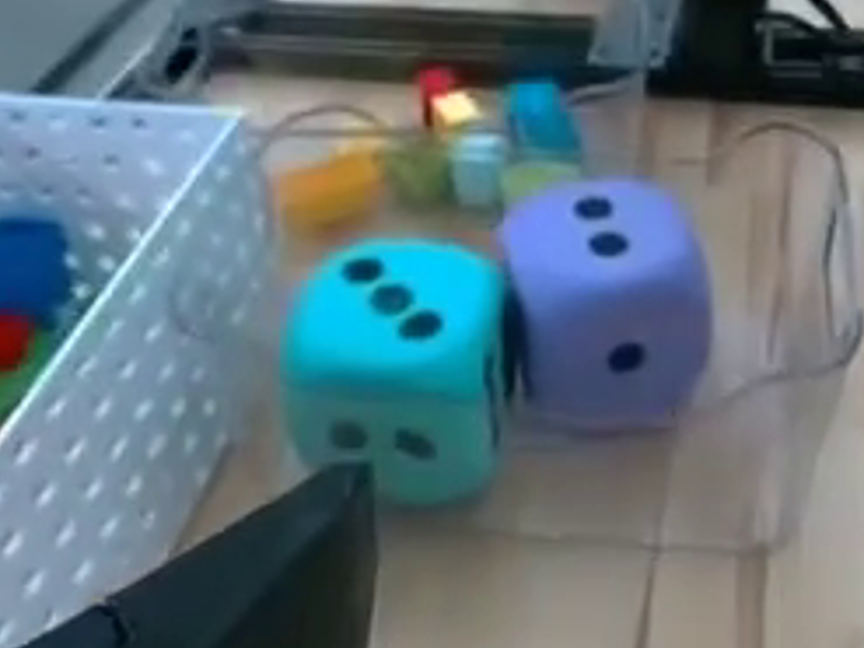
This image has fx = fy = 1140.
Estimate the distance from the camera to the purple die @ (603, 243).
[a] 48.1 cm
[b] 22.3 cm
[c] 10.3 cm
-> [a] 48.1 cm
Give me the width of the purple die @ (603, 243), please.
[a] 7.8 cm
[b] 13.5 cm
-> [a] 7.8 cm
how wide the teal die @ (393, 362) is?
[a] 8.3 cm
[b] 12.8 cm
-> [a] 8.3 cm
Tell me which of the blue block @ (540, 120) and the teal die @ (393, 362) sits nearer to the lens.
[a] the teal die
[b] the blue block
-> [a] the teal die
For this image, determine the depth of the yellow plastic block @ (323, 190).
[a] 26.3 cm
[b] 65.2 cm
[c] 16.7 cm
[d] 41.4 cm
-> [b] 65.2 cm
